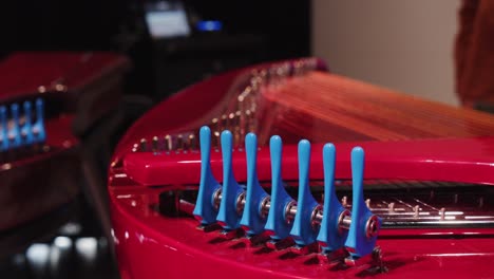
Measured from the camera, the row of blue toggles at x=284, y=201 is 35.7 inches away.
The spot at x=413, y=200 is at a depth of 39.8 inches.
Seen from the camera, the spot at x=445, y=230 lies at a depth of 37.0 inches.
